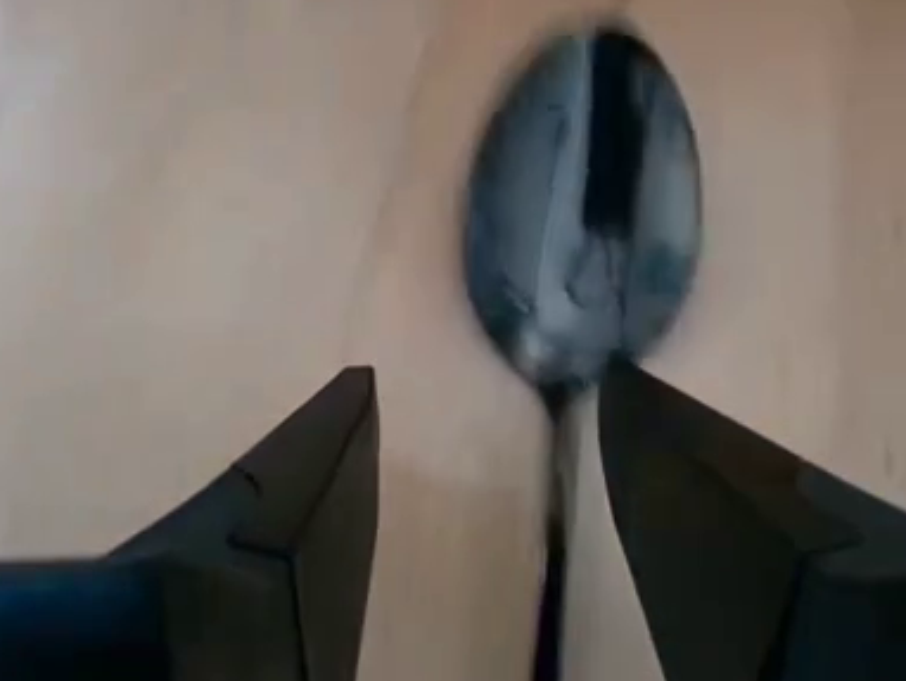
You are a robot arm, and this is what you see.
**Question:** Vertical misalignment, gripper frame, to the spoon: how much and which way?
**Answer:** 1.4 cm up

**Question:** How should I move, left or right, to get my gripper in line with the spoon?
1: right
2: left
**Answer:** 1

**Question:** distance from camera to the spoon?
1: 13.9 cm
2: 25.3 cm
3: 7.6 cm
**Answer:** 1

